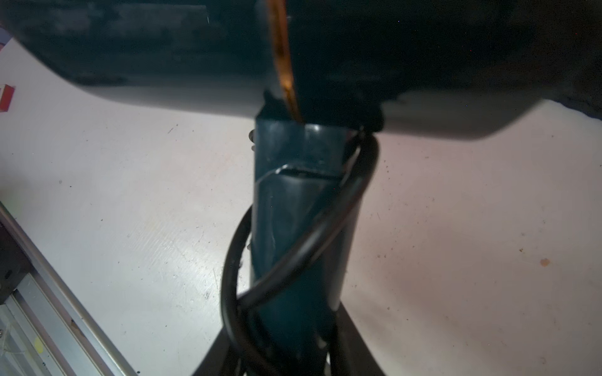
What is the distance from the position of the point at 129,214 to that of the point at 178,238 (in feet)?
0.244

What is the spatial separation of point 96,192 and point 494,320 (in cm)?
46.0

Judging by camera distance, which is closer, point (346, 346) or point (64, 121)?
point (346, 346)

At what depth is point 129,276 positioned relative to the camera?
0.808 ft

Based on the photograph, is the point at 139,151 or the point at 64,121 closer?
the point at 139,151

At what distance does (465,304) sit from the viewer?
0.644 feet

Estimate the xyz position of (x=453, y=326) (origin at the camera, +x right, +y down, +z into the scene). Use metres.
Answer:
(0.151, 0.120, 0.194)

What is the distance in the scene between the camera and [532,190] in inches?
8.21

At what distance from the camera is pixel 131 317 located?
236 mm

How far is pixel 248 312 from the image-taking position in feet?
0.215

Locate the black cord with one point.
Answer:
(232, 260)

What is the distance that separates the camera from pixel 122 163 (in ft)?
0.919

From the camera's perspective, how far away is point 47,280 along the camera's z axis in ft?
0.844

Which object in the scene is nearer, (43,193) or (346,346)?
(346,346)

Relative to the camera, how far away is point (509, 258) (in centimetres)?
19.9

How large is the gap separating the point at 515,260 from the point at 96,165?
1.618 ft

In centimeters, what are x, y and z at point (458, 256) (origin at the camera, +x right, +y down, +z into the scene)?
(16.4, 6.3, 20.5)

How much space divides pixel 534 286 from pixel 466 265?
56 millimetres
